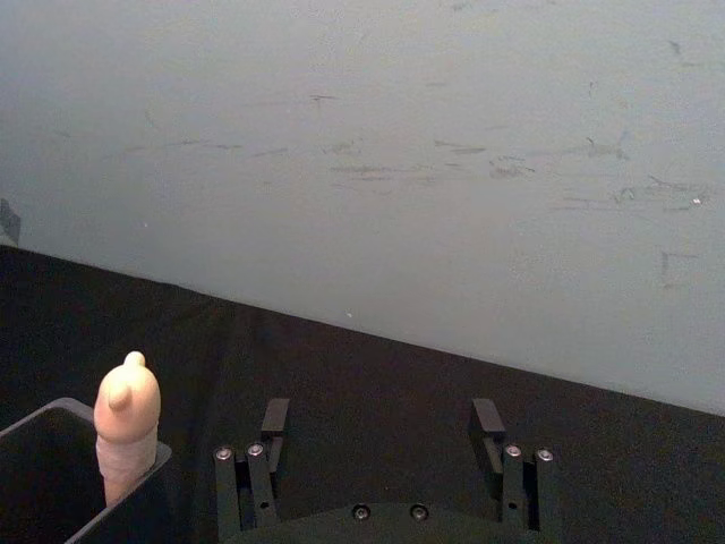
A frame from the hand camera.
(1) Calculate the distance from the spot at pixel (702, 28) to the spoon at (126, 410).
Solution: From the spot at pixel (702, 28) to the spoon at (126, 410) it is 33.5 centimeters.
(2) Checking: how far is the spoon at (126, 410) from my camera right now?
Solution: Relative to the camera, the spoon at (126, 410) sits at a depth of 11.8 centimeters.
(3) camera to the spot at pixel (253, 183) distance pls
Solution: The estimated depth of the spot at pixel (253, 183) from the camera is 44.7 centimeters.
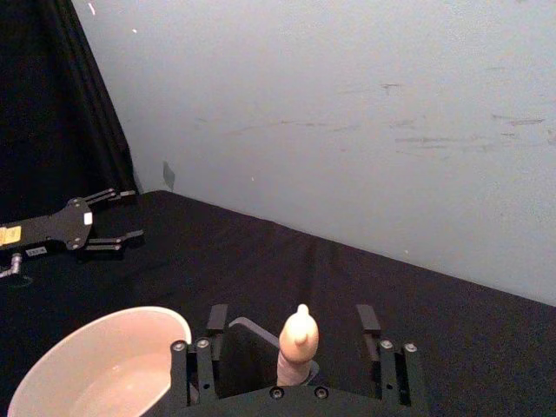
(4) Calculate the distance from the spot at pixel (155, 327) to the dark curtain at (53, 96).
Solution: From the spot at pixel (155, 327) to the dark curtain at (53, 96) it is 84.6 centimeters.
(5) Checking: how far is the dark curtain at (53, 96) from my camera right now?
Solution: Relative to the camera, the dark curtain at (53, 96) sits at a depth of 88.9 centimeters.
(6) camera to the spot at pixel (401, 170) distance pls
Solution: The estimated depth of the spot at pixel (401, 170) from the camera is 40.0 centimeters.
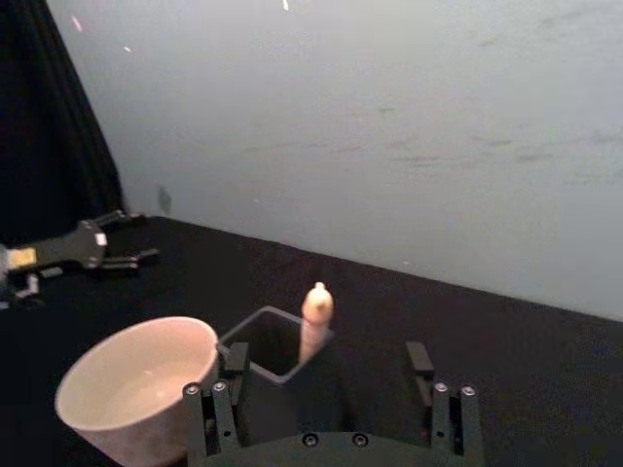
(7) Calculate the distance from the cup at (136, 386) to the spoon at (315, 321).
Solution: From the cup at (136, 386) to the spoon at (315, 321) it is 24.5 centimeters.
(8) Checking: how far is the cup at (136, 386) from my camera right now?
Solution: Relative to the camera, the cup at (136, 386) sits at a depth of 36.8 centimeters.
(9) camera to the spoon at (315, 321) distance pls
Solution: The estimated depth of the spoon at (315, 321) from the camera is 22.1 centimeters.
